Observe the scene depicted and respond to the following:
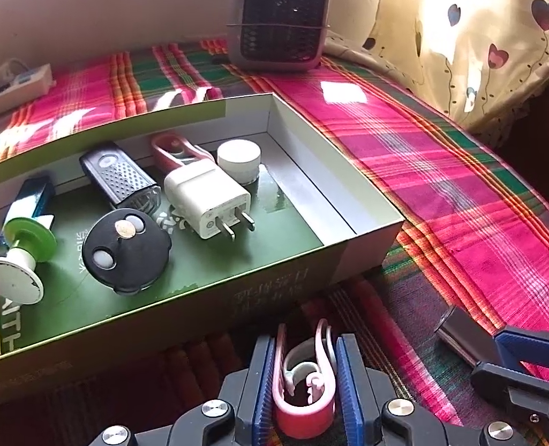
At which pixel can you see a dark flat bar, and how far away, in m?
(458,332), 0.134 m

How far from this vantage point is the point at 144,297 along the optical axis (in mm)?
145

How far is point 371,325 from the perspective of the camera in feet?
0.486

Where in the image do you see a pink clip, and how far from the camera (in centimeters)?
(306, 391), 10.5 centimeters

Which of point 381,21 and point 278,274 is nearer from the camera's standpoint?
point 278,274

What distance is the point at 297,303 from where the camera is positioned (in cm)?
15.3

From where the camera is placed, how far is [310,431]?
3.64 inches

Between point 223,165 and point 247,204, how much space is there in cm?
3.5

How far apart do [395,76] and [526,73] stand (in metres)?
0.263

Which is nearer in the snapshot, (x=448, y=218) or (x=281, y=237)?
(x=281, y=237)

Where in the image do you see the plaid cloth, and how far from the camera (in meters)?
(453, 195), 0.235 meters

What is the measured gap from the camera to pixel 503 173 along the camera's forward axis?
28.2cm

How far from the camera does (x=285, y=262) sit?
0.408 feet

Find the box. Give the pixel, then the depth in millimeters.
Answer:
[174,318], 114 millimeters

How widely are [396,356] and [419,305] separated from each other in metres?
0.035

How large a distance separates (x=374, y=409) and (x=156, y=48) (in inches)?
21.31

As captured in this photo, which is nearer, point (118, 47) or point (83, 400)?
point (83, 400)

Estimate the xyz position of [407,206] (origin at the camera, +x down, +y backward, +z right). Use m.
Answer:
(-0.013, -0.216, 0.091)

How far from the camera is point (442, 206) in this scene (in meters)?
0.221

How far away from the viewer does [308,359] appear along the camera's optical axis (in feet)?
0.386

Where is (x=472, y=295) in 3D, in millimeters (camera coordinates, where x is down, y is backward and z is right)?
(41, -166, 116)
